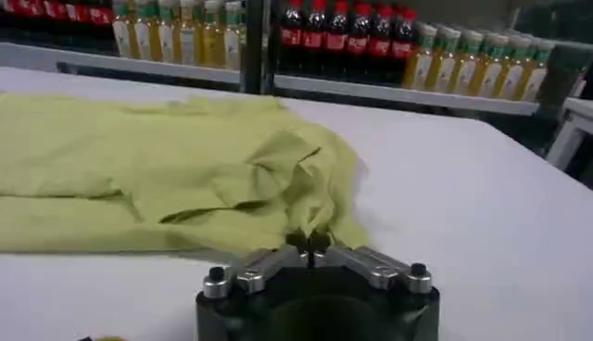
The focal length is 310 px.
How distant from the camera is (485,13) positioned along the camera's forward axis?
916mm

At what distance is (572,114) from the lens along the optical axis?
842 millimetres

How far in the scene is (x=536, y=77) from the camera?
2.934 feet

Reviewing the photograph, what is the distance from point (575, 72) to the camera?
2.871 ft

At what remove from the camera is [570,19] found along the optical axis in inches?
35.98

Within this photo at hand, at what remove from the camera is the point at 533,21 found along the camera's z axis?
0.922 metres

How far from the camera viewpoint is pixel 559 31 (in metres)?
0.931
